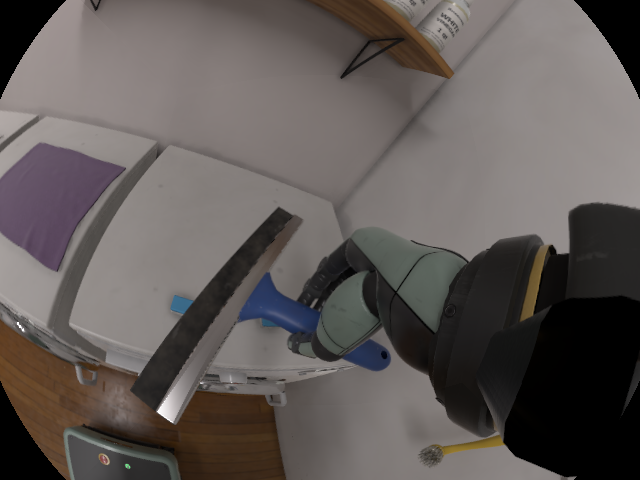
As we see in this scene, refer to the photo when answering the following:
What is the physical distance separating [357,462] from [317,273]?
0.681m

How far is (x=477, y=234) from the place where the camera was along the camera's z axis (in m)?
0.353

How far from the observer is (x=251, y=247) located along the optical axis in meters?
0.201

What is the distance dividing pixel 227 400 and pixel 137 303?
91.0cm

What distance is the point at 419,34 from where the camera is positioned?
228mm

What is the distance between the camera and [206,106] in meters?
0.453

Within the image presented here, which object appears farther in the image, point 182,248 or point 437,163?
point 437,163

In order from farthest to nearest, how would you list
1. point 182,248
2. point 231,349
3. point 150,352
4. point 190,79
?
1. point 190,79
2. point 182,248
3. point 231,349
4. point 150,352

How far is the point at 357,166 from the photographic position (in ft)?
2.315

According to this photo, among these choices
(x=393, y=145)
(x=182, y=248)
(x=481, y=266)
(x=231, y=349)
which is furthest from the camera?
(x=393, y=145)

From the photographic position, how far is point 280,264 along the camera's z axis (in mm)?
449

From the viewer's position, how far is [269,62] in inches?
15.84

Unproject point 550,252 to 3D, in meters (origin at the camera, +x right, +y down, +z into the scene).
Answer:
(0.077, 0.004, 0.040)

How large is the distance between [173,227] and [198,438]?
1.010m

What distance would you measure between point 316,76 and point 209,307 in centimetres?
59.3

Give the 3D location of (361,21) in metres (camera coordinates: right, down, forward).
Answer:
(0.094, -0.493, 0.284)

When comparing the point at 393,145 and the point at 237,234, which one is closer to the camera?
the point at 237,234

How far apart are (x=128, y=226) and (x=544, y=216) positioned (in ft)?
2.545

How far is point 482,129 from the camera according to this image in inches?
14.15

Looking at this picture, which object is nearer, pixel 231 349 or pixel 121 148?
pixel 231 349

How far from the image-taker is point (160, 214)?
342 mm

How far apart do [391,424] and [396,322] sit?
0.550 meters

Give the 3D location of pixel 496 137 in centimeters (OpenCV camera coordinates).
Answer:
(41.0, -23.8, 32.6)
